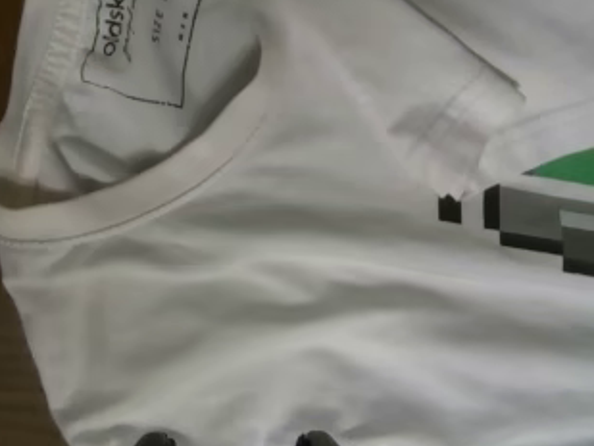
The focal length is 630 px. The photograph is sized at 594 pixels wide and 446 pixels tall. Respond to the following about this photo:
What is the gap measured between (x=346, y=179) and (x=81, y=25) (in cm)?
10.8

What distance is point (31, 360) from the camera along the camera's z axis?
0.239 meters

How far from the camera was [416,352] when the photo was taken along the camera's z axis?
250mm

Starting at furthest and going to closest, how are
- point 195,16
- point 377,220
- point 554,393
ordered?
point 554,393, point 377,220, point 195,16

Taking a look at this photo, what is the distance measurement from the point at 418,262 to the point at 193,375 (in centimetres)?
9.7

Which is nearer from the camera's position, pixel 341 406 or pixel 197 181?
pixel 197 181

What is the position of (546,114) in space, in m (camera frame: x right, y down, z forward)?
(0.091, -0.040, 0.239)

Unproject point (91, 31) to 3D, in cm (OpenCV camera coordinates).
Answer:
(-7.1, -6.6, 21.0)

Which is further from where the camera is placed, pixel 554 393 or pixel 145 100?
pixel 554 393

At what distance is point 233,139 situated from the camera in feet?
0.727

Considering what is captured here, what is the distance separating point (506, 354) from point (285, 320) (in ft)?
0.299

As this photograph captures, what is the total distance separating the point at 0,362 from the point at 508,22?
9.07 inches

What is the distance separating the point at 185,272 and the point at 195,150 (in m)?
0.045

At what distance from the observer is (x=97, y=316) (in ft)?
0.749

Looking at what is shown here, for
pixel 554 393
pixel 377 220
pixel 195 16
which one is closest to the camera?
pixel 195 16

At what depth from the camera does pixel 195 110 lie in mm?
220

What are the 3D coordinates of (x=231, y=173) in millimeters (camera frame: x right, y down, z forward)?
(-24, -18, 225)

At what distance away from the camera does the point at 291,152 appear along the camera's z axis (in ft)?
0.746

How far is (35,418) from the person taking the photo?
245 mm

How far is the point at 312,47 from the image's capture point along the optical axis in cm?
22.1

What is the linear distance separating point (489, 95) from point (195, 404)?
0.161 metres

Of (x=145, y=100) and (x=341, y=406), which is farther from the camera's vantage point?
(x=341, y=406)

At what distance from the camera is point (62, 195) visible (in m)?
0.217
